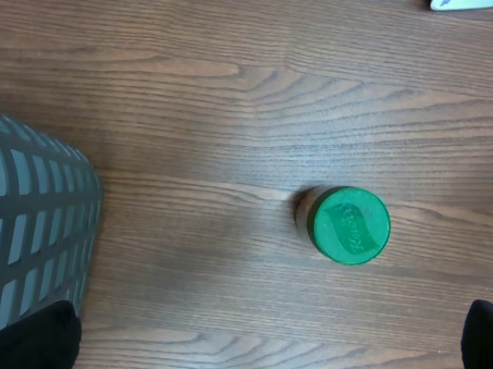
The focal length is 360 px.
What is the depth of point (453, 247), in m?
0.386
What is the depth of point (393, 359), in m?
0.388
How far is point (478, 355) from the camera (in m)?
0.086
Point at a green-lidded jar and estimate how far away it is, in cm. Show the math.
Pixel: (343, 218)
Endpoints: (343, 186), (343, 263)
Apparent size = 263 - 186 = 77 px
Physical size ≈ 6.4 cm
Distance from the camera = focal length × physical size / apparent size = 360 × 6.4 / 77 = 29.9 cm
